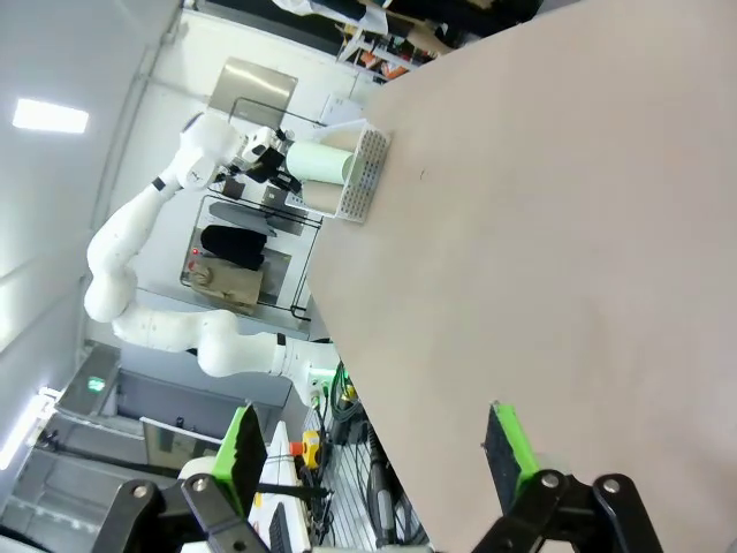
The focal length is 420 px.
Could you estimate how far pixel column 477, row 81 is from the camera? Answer: 0.54 meters
What's the distance to pixel column 69, row 53 from the camera position? Answer: 1.88 meters
Who is nearer to the camera, pixel column 286, row 27 or pixel column 600, row 326? Answer: pixel column 600, row 326
Quick one: depth of pixel column 314, row 425? Answer: 1.27 meters
What depth would a depth sensor at the camera report for pixel column 25, row 165? Answer: 1.93 meters
Q: distance between pixel column 286, row 27 and pixel column 25, row 165? Answer: 2.78 meters
How far from pixel column 477, row 81 is pixel column 314, row 425? Answer: 1.08 meters
Is the separation between pixel column 610, row 216 and the camera under 0.5 meters? Reply YES or NO. Answer: YES
